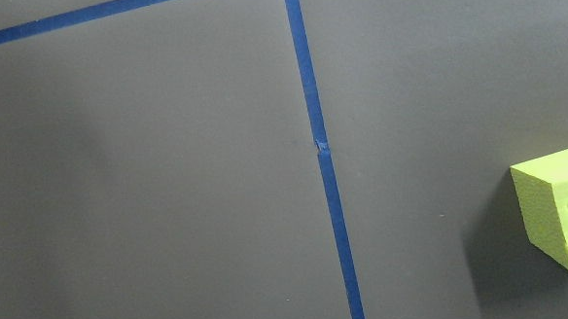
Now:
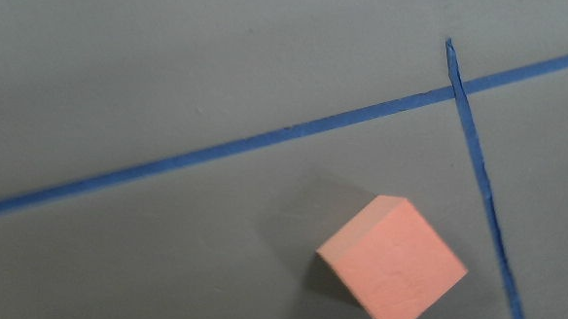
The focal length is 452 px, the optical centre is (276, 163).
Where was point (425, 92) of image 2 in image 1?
out of view
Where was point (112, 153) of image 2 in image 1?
out of view
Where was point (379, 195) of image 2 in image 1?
out of view
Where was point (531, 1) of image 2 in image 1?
out of view
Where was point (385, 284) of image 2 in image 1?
out of view
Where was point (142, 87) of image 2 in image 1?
out of view
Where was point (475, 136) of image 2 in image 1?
out of view
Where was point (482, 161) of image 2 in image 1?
out of view
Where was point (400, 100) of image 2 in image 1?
out of view
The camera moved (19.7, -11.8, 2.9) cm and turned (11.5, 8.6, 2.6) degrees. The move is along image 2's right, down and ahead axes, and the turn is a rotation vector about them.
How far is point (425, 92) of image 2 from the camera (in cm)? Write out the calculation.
Match in image 1: out of view, so can't triangulate
Estimated depth ≈ 34.3 cm
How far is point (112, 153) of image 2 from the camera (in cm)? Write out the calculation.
Match in image 1: out of view, so can't triangulate
Estimated depth ≈ 32.1 cm
